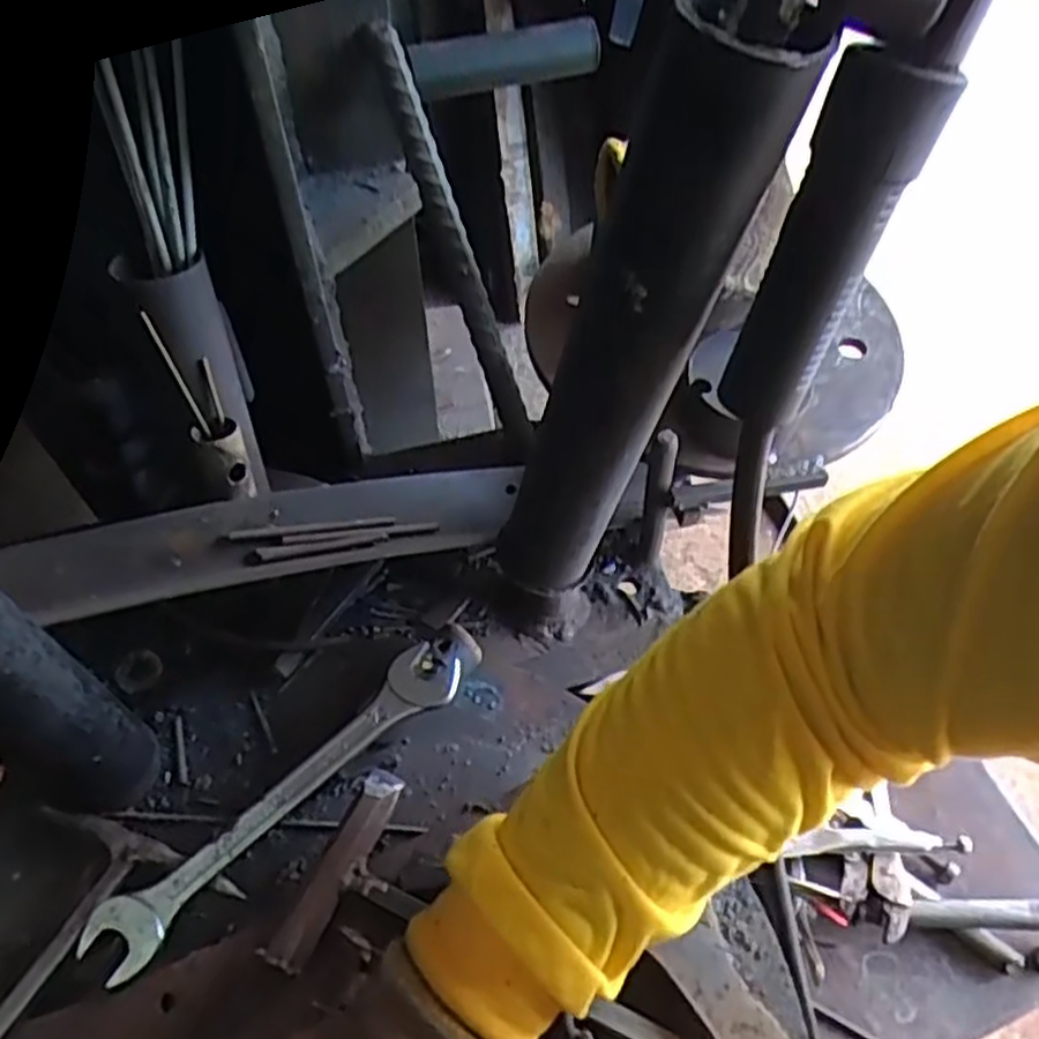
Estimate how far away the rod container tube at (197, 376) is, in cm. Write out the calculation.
Edge pixels: (121, 257), (237, 496)
Real span ≈ 14.7 cm
Span in the image = √((237 - 121)² + (496 - 257)²) = 266 px
Focal length ≈ 850 px
Depth = focal length · real span / span in the image = 850 · 14.7 / 266 = 47.0 cm
